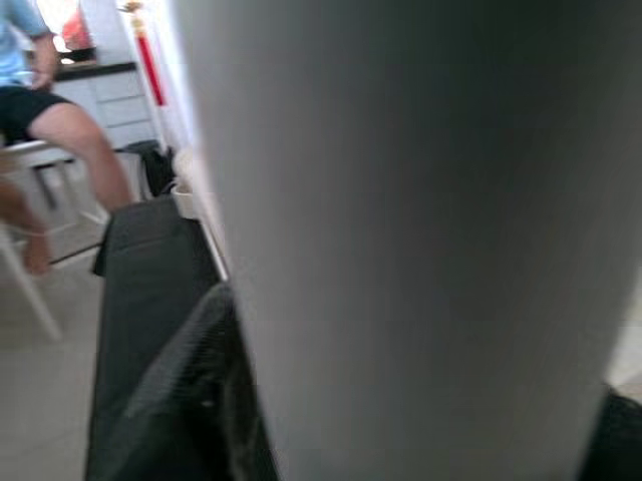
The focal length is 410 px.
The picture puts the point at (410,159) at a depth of 2 in.
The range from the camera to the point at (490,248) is 2 in.
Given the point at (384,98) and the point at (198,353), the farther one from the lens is the point at (198,353).
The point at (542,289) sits 2 in from the camera.
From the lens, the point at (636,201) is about 2 in away.
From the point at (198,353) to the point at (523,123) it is 2 in.
